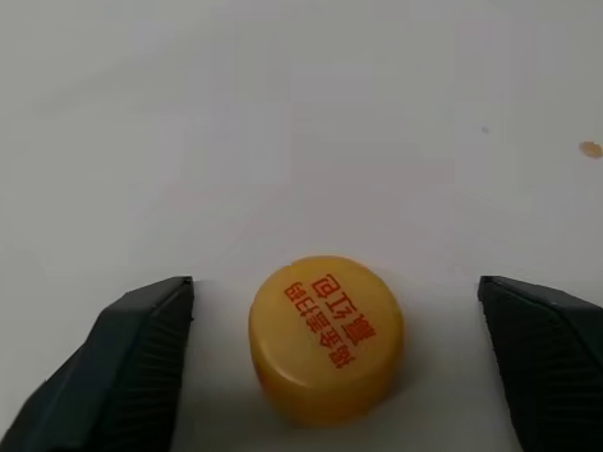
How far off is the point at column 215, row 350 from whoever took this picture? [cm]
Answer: 9.7
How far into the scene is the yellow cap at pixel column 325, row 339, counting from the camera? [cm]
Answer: 8.3
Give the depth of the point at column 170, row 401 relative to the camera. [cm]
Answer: 8.1
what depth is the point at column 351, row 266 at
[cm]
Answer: 9.1
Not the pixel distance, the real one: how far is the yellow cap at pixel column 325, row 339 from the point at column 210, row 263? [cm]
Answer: 3.6
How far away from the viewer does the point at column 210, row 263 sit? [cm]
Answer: 10.8
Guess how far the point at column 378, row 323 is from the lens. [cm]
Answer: 8.5
